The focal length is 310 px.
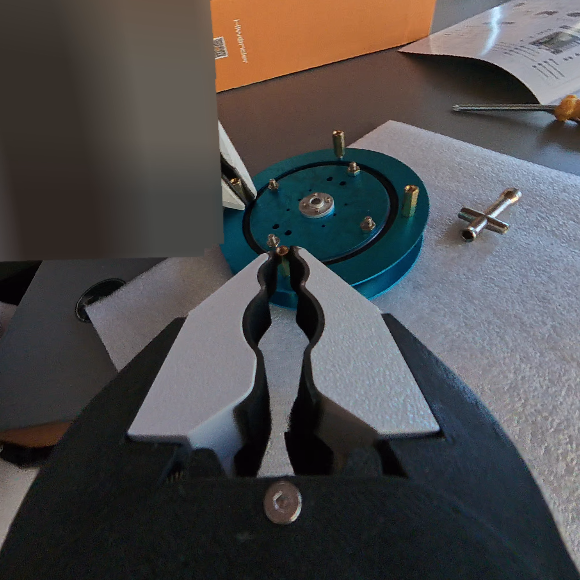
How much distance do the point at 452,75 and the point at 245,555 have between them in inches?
16.13

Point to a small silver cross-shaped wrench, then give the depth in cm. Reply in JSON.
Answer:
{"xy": [488, 214], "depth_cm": 18.0}

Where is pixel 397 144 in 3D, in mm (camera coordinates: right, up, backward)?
(86, 117, -251)

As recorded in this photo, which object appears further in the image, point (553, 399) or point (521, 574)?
point (553, 399)

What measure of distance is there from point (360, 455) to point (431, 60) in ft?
1.409

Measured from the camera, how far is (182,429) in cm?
6.5

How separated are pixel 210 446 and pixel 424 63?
1.415ft

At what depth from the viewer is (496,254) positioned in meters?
0.173

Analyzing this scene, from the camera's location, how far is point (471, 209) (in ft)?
0.607

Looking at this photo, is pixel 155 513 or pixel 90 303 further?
pixel 90 303

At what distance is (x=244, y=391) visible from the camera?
0.073m

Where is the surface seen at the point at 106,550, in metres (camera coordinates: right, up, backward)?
(-0.026, -0.037, -0.046)

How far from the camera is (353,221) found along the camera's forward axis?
170 mm

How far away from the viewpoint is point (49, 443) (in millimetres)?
173

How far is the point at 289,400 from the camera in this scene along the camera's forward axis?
0.471ft

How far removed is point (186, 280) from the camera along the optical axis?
0.199 m

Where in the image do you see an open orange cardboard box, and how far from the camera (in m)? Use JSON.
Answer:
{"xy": [319, 25], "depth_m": 0.353}

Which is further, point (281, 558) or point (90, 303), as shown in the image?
point (90, 303)

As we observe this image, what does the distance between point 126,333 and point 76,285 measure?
0.239 ft
